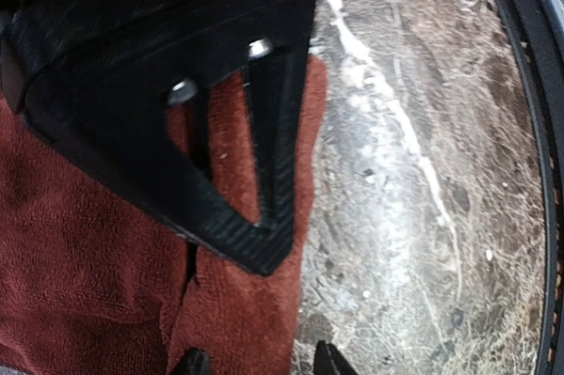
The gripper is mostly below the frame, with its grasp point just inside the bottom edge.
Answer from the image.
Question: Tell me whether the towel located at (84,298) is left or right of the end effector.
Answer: Should be left.

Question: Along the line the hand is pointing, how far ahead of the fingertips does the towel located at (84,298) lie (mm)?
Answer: 25 mm ahead.

